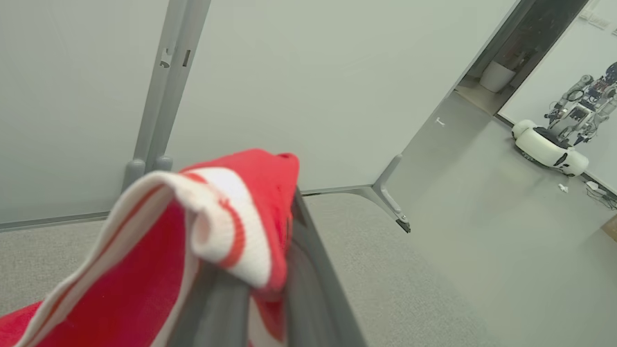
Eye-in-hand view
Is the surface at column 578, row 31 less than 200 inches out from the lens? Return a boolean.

true

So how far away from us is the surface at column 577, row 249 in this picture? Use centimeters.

243.8 centimeters

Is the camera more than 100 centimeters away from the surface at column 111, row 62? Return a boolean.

false

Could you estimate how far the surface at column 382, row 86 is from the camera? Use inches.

40.7 inches

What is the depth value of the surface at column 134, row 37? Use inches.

20.6 inches

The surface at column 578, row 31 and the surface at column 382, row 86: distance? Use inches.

144.6 inches

